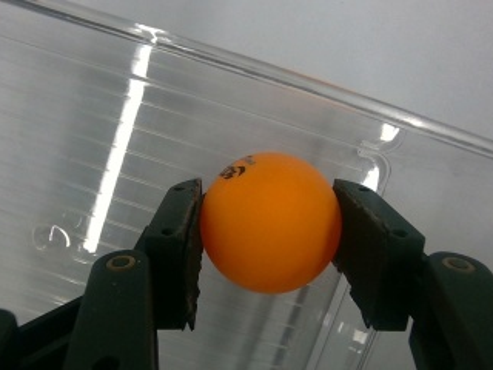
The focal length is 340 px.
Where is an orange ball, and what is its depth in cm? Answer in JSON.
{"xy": [268, 211], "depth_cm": 7.4}
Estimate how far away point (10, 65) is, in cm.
14.0
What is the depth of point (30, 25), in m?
0.139
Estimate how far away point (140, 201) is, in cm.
14.7
